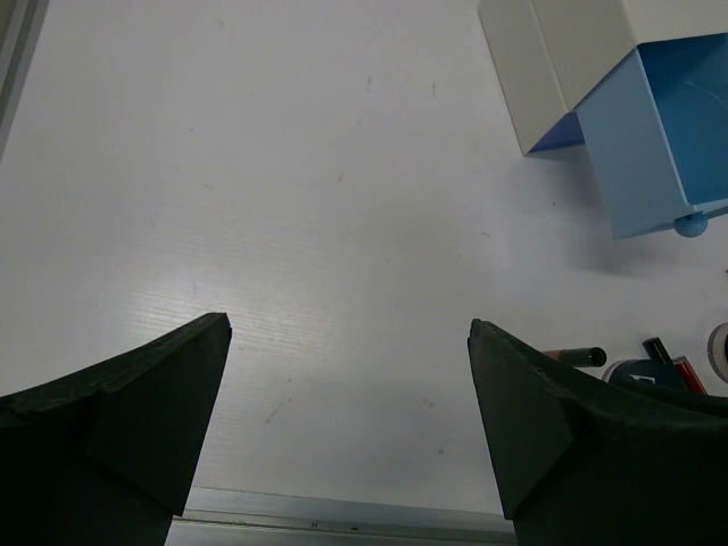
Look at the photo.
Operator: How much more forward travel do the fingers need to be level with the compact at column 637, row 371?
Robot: 9.6 cm
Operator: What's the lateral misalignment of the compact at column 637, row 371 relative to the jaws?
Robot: Right 23.6 cm
